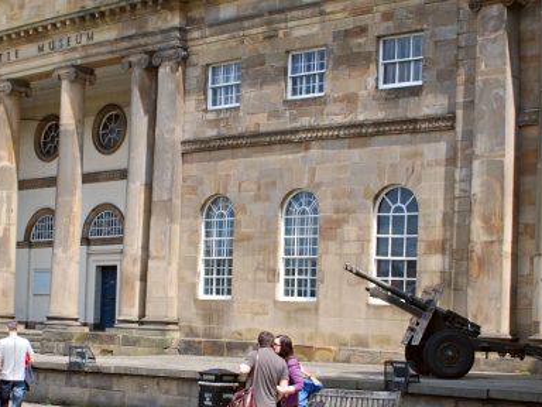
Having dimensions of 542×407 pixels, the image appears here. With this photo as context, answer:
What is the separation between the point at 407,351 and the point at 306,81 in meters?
9.48

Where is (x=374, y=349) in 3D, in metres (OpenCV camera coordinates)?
(2.08, 2.93, 28.65)

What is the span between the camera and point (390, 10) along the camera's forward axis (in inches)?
1141

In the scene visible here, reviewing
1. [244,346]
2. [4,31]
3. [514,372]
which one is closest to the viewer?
[514,372]

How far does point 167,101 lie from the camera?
3275 centimetres

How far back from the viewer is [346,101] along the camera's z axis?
29677 mm

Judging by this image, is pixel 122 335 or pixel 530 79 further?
pixel 122 335

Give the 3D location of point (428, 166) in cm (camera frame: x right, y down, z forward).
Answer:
(311, -74, 2824)

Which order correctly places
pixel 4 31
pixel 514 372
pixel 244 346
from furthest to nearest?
pixel 4 31
pixel 244 346
pixel 514 372

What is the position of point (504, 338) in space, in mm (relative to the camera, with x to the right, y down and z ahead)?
(4258, 2459, 26122)

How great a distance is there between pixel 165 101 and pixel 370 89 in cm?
568

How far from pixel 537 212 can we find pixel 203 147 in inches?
362

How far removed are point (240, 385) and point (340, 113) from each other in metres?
12.0

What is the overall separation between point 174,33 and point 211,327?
6766mm

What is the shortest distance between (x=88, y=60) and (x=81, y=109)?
137 centimetres

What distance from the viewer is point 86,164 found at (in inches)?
1549

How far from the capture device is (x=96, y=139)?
3902cm

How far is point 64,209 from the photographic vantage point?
3507 centimetres

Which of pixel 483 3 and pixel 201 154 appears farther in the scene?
pixel 201 154

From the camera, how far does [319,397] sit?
18765mm

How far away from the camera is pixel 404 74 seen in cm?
2896

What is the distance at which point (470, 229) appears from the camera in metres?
27.0

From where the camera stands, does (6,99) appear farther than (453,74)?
Yes
